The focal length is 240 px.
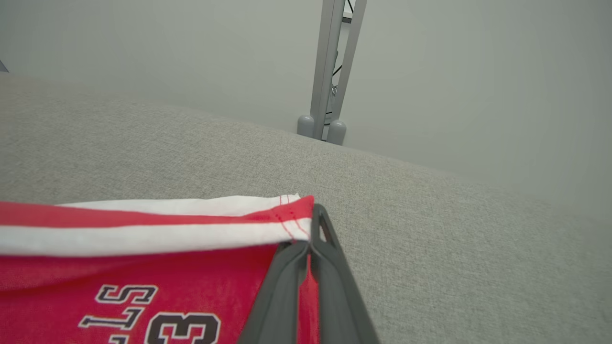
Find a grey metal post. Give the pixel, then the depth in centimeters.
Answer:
(329, 71), 46.4 centimeters

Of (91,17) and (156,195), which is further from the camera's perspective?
(91,17)

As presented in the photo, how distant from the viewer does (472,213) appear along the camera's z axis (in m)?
0.212

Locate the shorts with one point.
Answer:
[143, 239]

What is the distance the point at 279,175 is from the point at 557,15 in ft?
1.547

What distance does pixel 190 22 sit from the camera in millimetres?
460

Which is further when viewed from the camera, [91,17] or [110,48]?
[110,48]

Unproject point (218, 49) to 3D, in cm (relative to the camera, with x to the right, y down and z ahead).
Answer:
(-18.1, -29.7, 48.4)

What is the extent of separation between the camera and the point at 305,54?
449 mm

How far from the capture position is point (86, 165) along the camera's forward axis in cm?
19.4

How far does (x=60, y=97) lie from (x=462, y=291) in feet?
1.552

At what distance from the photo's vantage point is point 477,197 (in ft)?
0.759

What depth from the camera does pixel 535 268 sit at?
0.174m

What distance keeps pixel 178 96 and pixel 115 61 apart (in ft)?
0.567

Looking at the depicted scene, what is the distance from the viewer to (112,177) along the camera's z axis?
0.614ft

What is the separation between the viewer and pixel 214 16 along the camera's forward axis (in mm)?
441

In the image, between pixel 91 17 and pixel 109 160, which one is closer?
pixel 109 160

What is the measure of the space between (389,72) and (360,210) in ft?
1.189

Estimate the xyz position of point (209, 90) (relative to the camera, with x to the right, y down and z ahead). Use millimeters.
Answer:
(-230, -242, 558)
